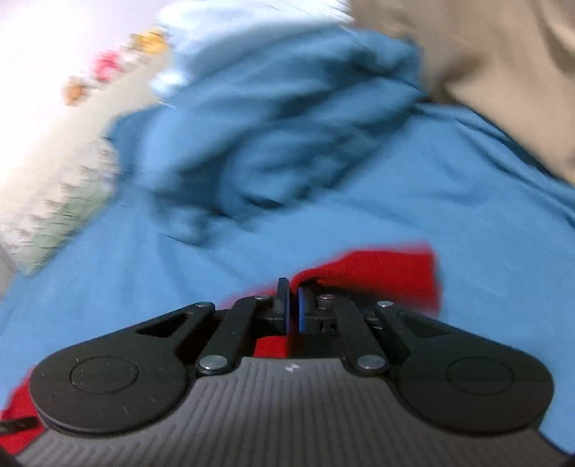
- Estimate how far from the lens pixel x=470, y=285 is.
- 14 cm
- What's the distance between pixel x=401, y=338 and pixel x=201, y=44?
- 39 cm
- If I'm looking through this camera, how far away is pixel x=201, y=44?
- 29 cm
